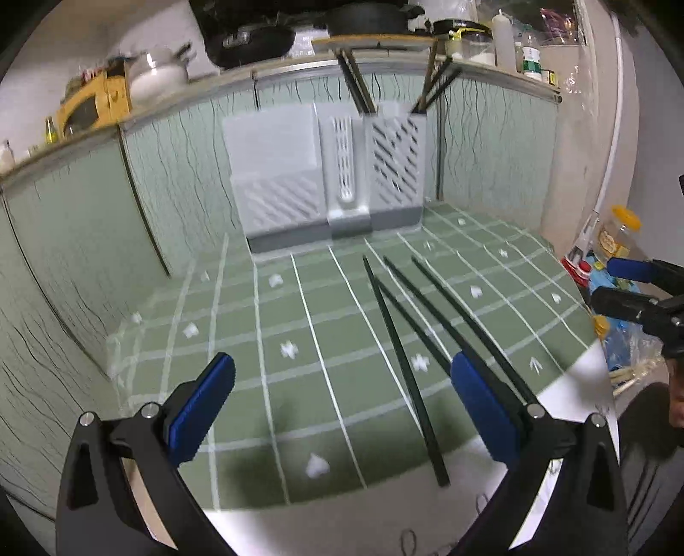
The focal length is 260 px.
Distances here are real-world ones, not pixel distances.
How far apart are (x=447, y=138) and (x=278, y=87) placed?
437mm

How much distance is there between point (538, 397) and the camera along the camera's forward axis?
0.151 m

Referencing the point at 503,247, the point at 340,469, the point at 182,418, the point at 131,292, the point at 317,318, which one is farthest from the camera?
the point at 131,292

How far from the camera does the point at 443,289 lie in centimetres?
25.7

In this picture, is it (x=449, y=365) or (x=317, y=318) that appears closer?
(x=449, y=365)

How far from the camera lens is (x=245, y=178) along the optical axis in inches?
10.11

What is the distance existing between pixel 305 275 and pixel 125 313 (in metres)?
0.644

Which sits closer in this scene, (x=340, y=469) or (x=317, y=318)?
(x=340, y=469)

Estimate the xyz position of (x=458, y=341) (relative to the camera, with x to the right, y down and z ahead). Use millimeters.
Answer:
(98, 50, 203)

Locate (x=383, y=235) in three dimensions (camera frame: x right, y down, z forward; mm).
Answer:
(56, -64, 347)

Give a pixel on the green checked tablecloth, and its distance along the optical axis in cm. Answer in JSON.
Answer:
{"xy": [299, 325], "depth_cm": 23.4}

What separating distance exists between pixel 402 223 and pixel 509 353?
220 mm

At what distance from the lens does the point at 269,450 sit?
14.6 centimetres

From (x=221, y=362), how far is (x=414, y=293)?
0.661 feet

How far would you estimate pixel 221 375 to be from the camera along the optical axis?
92 millimetres

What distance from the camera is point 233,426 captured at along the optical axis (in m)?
0.159

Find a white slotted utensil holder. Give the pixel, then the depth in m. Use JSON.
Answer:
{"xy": [329, 170], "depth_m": 0.282}

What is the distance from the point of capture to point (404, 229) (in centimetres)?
35.2

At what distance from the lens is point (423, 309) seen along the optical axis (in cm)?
23.7
